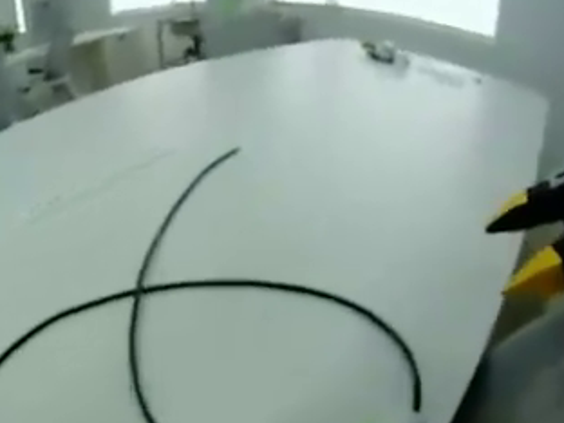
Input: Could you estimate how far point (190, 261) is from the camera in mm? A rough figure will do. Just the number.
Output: 422
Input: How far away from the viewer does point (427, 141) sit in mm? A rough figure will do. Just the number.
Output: 770
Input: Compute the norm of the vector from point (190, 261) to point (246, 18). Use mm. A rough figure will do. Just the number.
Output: 1557
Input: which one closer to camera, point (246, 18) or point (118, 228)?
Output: point (118, 228)
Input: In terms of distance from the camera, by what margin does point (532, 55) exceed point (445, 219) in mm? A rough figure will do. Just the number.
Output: 1232
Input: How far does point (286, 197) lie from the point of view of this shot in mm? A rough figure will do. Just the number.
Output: 542
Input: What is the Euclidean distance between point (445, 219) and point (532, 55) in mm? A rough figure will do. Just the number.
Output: 1989
